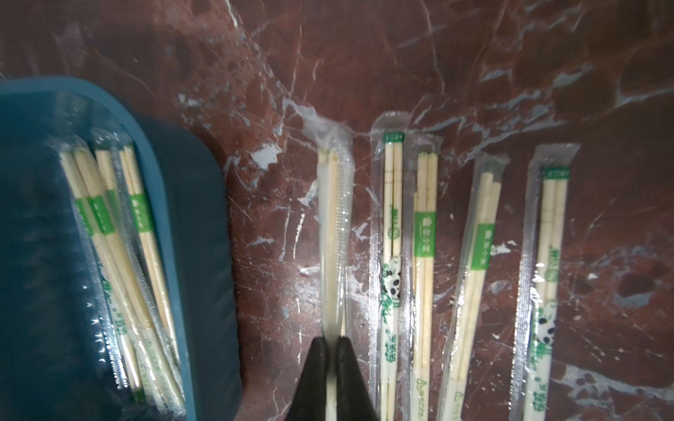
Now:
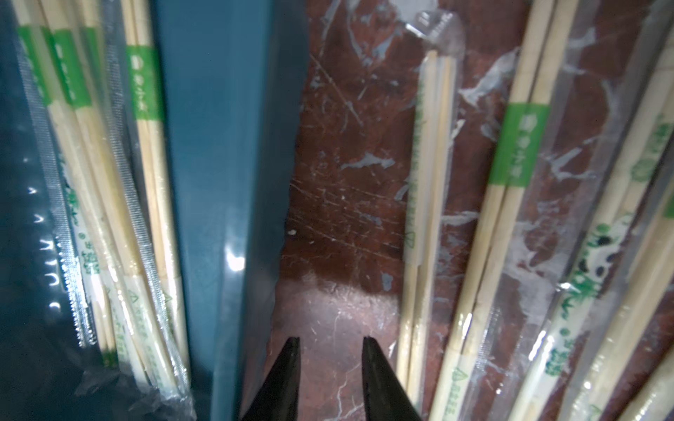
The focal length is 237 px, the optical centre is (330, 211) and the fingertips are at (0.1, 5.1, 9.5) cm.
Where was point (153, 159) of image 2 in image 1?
[150, 253]
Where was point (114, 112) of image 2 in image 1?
[126, 230]
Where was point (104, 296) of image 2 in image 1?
[131, 348]
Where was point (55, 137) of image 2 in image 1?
[96, 252]
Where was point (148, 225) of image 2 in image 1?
[152, 293]
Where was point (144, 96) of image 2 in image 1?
[141, 219]
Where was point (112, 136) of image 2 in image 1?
[126, 244]
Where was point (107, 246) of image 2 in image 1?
[130, 312]
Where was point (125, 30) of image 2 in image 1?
[128, 187]
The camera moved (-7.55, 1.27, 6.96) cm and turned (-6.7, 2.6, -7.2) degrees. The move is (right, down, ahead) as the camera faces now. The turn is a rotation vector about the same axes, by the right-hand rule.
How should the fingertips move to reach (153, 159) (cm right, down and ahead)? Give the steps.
In image 1: (150, 253)
Lens distortion: small, but non-square pixels can throw off triangulation
Estimated depth ~ 10.6 cm
Right of the camera ~ -8.0 cm
Down from the camera ~ -2.2 cm
From the fingertips = (right, down, depth) - fingertips = (-8.0, -2.2, 10.6) - (0.1, 5.1, 9.5) = (-8.1, -7.3, 1.1) cm
Would the fingertips close on that exact spot? no
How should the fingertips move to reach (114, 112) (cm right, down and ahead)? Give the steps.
In image 1: (126, 230)
Lens distortion: small, but non-square pixels can throw off triangulation
Estimated depth ~ 10.5 cm
Right of the camera ~ -9.6 cm
Down from the camera ~ -4.1 cm
From the fingertips = (right, down, depth) - fingertips = (-9.6, -4.1, 10.5) - (0.1, 5.1, 9.5) = (-9.7, -9.2, 1.0) cm
Would the fingertips close on that exact spot? no
